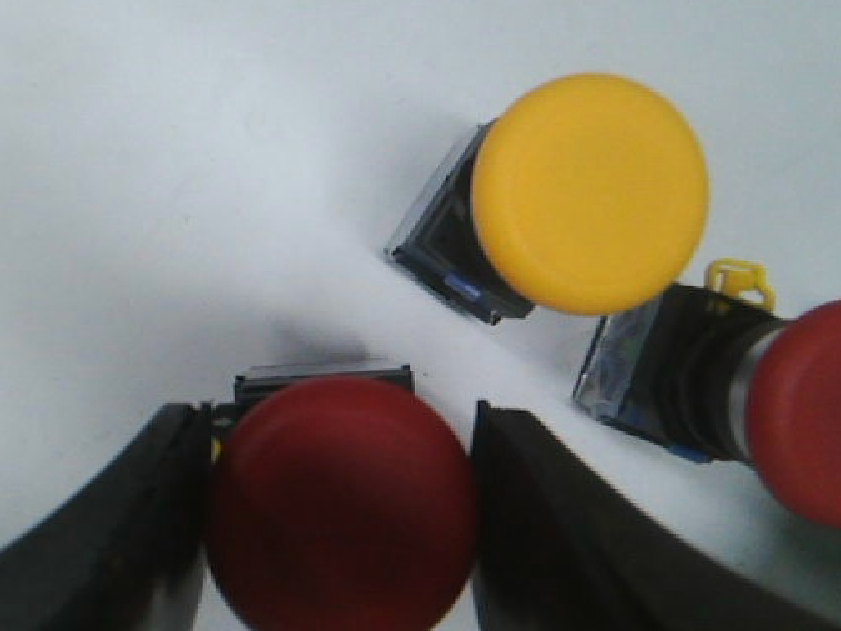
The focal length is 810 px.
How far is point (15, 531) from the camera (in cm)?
18.9
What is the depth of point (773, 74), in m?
0.21
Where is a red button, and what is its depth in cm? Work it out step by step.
Pixel: (340, 536)
Edge pixels: (210, 518), (475, 518)
Size in the image = 475 - 210 = 265 px
Actual size ≈ 3.6 cm
Distance from the camera = focal length × actual size / size in the image = 810 × 3.6 / 265 = 11.0 cm
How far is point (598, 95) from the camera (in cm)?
12.8
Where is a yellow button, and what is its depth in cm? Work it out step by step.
Pixel: (588, 173)
Edge pixels: (589, 74), (589, 313)
Size in the image = 313 - 74 = 239 px
Actual size ≈ 3.8 cm
Distance from the camera = focal length × actual size / size in the image = 810 × 3.8 / 239 = 12.9 cm
